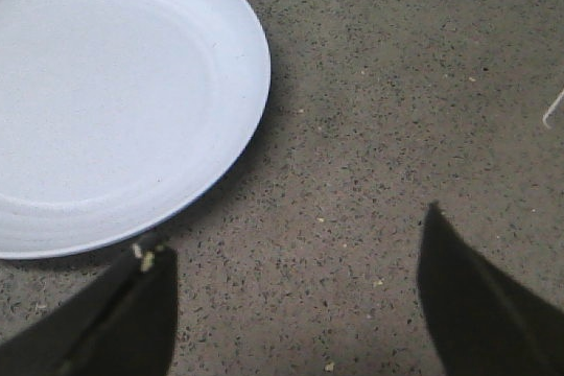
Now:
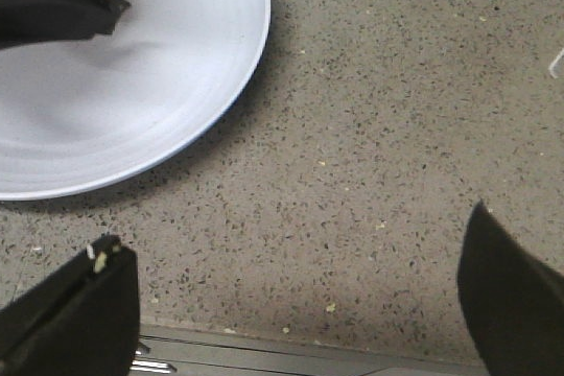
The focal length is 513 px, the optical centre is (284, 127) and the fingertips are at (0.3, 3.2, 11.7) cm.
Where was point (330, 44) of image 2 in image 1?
[327, 103]
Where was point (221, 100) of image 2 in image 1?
[224, 158]
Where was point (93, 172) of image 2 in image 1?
[99, 231]
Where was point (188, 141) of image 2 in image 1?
[192, 199]
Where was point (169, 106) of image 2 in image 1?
[174, 164]
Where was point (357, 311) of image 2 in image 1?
[356, 370]
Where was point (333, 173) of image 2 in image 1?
[331, 230]
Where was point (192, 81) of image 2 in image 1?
[196, 140]
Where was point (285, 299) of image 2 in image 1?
[285, 357]
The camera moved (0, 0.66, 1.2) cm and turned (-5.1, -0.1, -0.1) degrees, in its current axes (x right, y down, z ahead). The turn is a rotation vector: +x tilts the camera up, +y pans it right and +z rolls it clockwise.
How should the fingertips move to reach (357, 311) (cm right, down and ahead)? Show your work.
Same point in image 1: (356, 370)
Lens distortion: small
Corrected for the turn = (356, 370) rotated by (5.1, 0.1, 0.1) degrees = (354, 316)
Shift in y = 316 − 311 = 5 px, too small to triangulate
Estimated depth ≈ 23.7 cm
Right of the camera = (x − centre x) × depth / focal length = (357 − 284) × 23.7 / 513 = 3.4 cm
Down from the camera = (y − centre y) × depth / focal length = (311 − 127) × 23.7 / 513 = 8.5 cm
From the fingertips = (right, down, depth) − fingertips = (3.4, 8.5, 23.7) − (0.3, 3.2, 11.7) = (3.1, 5.3, 12.0) cm
Between the fingers? no
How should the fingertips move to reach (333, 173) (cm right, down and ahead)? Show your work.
Same point in image 1: (331, 230)
Lens distortion: small
Corrected for the turn = (331, 230) rotated by (5.1, 0.1, 0.1) degrees = (331, 183)
Shift in y = 183 − 173 = 10 px
Pixels from centre = 183 − 127 = 56 px
Depth = (focal length × move down − pixels from centre × move ahead) / shift = (513 × 0.66 − 56 × 1.2) / 10 = (338.58 − 67.2) / 10 = 271.38 / 10 = 27.1 cm
Right of the camera = (x − centre x) × depth / focal length = (333 − 284) × 27.1 / 513 = 2.6 cm
Down from the camera = (y − centre y) × depth / focal length = (173 − 127) × 27.1 / 513 = 2.4 cm
From the fingertips = (right, down, depth) − fingertips = (2.6, 2.4, 27.1) − (0.3, 3.2, 11.7) = (2.3, -0.8, 15.4) cm
Between the fingers? no
